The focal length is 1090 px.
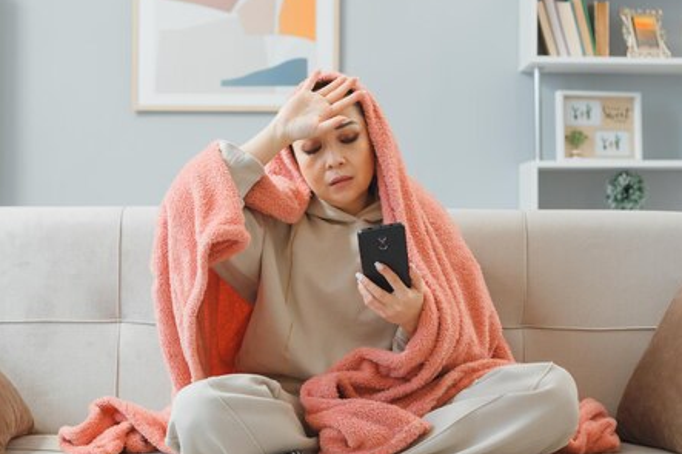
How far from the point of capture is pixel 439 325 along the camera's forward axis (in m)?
2.05

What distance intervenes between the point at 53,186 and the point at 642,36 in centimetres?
208

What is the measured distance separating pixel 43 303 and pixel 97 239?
18 centimetres

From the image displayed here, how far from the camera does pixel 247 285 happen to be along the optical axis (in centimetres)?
220

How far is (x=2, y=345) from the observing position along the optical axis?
7.67ft

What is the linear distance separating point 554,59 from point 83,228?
180 centimetres

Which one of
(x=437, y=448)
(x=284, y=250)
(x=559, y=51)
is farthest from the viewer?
(x=559, y=51)

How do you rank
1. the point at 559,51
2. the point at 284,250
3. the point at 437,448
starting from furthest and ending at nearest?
the point at 559,51 > the point at 284,250 > the point at 437,448

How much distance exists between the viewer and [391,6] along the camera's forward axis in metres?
3.77

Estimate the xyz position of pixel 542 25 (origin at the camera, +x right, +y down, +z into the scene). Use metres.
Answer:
(0.66, -0.67, 3.60)

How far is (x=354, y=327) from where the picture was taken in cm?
217

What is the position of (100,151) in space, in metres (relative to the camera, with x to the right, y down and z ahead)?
(-0.84, -0.26, 3.79)

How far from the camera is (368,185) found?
2.29 metres

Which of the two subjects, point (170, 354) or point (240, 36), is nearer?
point (170, 354)

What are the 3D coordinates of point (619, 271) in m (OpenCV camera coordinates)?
(0.60, 0.10, 2.37)

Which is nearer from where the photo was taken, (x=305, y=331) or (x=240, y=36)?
(x=305, y=331)

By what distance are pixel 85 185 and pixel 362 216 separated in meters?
1.77

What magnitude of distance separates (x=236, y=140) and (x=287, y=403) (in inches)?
76.1

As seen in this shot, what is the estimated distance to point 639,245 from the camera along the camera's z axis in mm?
2376

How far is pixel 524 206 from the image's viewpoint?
146 inches

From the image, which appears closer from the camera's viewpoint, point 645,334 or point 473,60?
point 645,334

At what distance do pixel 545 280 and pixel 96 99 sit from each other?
6.57 ft

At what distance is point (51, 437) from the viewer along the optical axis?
2215 mm
